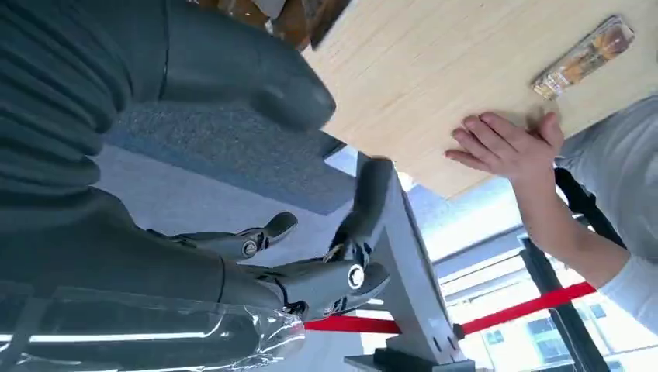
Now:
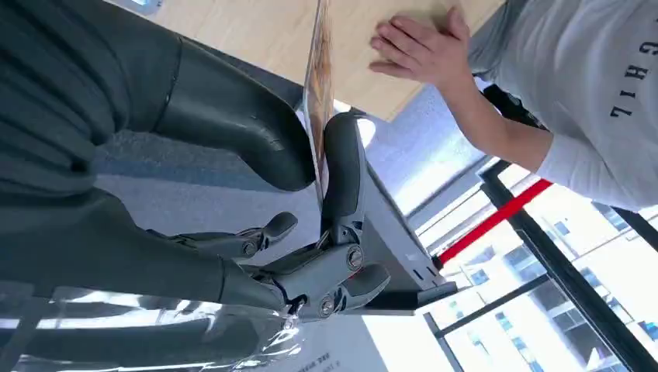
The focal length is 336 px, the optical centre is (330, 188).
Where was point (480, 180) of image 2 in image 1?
[521, 246]
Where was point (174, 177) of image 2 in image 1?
[219, 176]
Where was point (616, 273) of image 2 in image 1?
out of view
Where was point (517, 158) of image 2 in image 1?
[581, 267]
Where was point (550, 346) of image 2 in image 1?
out of view
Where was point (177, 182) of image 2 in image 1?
[221, 181]
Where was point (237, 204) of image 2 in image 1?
[271, 212]
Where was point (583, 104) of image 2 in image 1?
out of view
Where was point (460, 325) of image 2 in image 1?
out of view
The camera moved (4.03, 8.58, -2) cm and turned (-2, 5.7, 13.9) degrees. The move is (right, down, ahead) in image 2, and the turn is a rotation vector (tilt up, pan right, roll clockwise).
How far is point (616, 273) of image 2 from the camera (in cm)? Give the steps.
Match in image 1: out of view, so can't triangulate
Depth by eye ≈ 295.3 cm
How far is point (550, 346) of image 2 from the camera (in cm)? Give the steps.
Match in image 1: out of view, so can't triangulate
Depth by eye ≈ 302.9 cm
